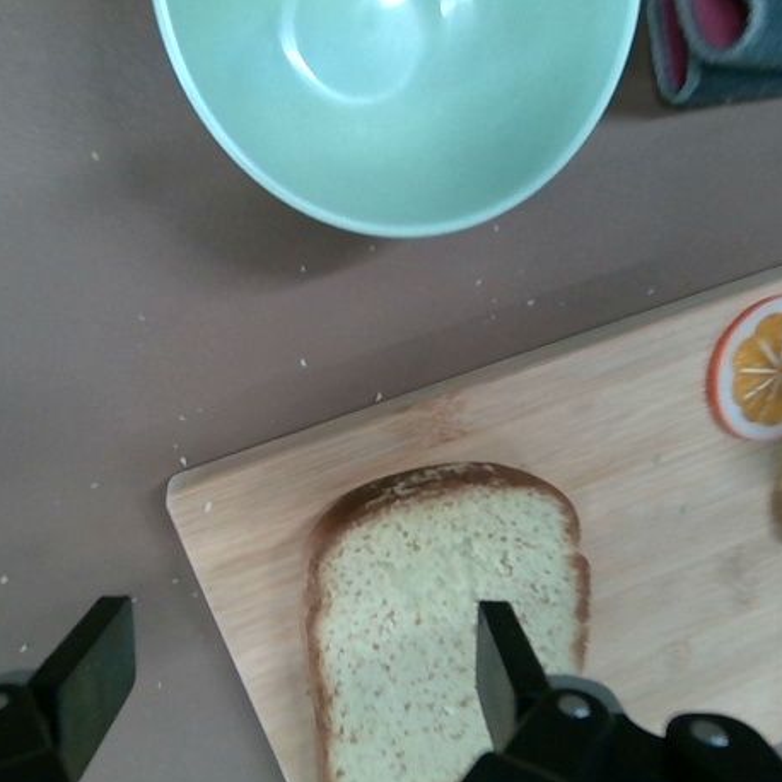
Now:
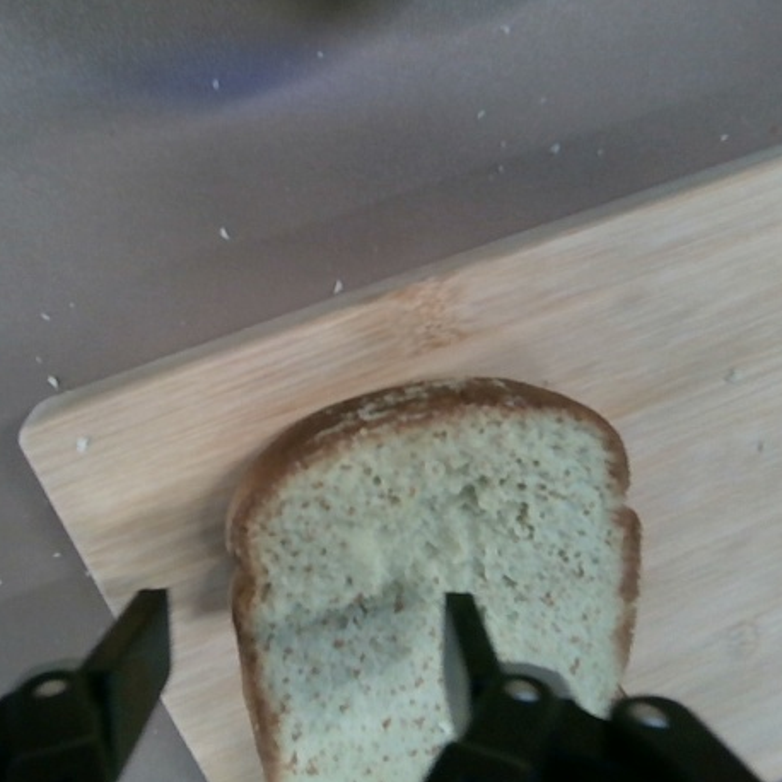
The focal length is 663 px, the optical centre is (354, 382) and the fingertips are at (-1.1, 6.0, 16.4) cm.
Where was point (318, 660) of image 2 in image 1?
[361, 658]
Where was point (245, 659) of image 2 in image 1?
[312, 657]
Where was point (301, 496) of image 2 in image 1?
[355, 544]
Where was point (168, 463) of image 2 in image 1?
[263, 519]
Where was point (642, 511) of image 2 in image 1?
[593, 556]
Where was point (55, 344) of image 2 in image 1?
[187, 436]
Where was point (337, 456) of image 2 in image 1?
[379, 518]
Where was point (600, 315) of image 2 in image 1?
[561, 418]
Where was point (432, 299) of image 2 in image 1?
[444, 410]
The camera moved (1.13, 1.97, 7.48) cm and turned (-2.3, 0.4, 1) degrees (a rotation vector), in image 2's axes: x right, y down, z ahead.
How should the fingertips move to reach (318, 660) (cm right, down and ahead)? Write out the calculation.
Match in image 1: (361, 658)
Lens distortion: small
With the camera's turn undone = (361, 658) rotated by (2.3, -0.4, -1) degrees = (361, 627)
Disparity in x = 361 - 318 = 43 px
Pixels from centre = 361 - 354 = 7 px
Depth = (focal length * move right - pixels from centre * move ahead) / disparity = (663 * 1.13 - 7 * 7.48) / 43 = (749.19 - 52.36) / 43 = 696.83 / 43 = 16.2 cm
Right of the camera = (x - centre x) * depth / focal length = (318 - 354) * 16.2 / 663 = -0.9 cm
Down from the camera = (y - centre y) * depth / focal length = (660 - 382) * 16.2 / 663 = 6.8 cm
From the fingertips = (right, down, depth) - fingertips = (-0.9, 6.8, 16.2) - (-1.1, 6.0, 16.4) = (0.2, 0.8, -0.2) cm
Between the fingers? yes
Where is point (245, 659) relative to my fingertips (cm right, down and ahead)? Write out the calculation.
Match in image 1: (312, 657)
Lens distortion: small
With the camera's turn undone = (312, 657) rotated by (2.3, -0.4, -1) degrees = (313, 627)
Disparity in x = 313 - 245 = 68 px
Pixels from centre = 313 - 354 = -41 px
Depth = (focal length * move right - pixels from centre * move ahead) / disparity = (663 * 1.13 - (-41) * 7.48) / 68 = (749.19 - (-306.68)) / 68 = 1055.87 / 68 = 15.5 cm
Right of the camera = (x - centre x) * depth / focal length = (245 - 354) * 15.5 / 663 = -2.5 cm
Down from the camera = (y - centre y) * depth / focal length = (659 - 382) * 15.5 / 663 = 6.5 cm
From the fingertips = (right, down, depth) - fingertips = (-2.5, 6.5, 15.5) - (-1.1, 6.0, 16.4) = (-1.4, 0.5, -0.9) cm
Between the fingers? yes
